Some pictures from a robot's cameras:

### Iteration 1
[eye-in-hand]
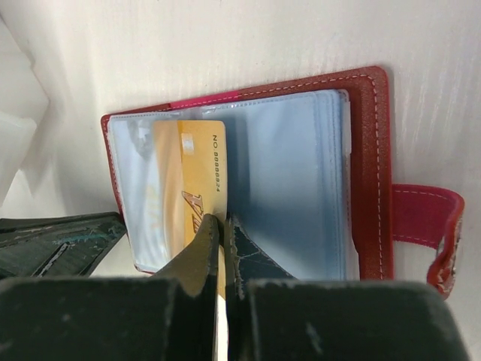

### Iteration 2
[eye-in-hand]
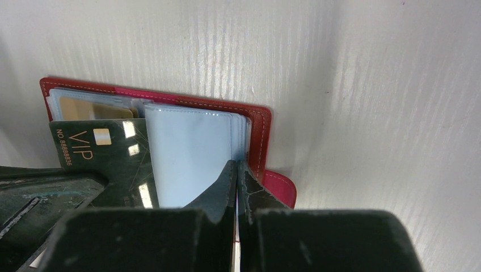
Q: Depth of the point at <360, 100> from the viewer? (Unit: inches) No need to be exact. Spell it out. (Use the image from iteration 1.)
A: Five inches
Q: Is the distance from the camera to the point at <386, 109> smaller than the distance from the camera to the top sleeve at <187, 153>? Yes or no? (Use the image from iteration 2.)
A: Yes
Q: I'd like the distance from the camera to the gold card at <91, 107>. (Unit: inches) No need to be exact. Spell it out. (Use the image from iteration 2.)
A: Six inches
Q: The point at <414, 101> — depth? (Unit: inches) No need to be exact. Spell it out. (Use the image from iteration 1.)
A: Four inches
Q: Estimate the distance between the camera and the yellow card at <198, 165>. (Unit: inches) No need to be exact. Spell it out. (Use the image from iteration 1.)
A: Six inches
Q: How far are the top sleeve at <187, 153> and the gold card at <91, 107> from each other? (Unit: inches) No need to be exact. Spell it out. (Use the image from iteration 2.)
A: Three inches
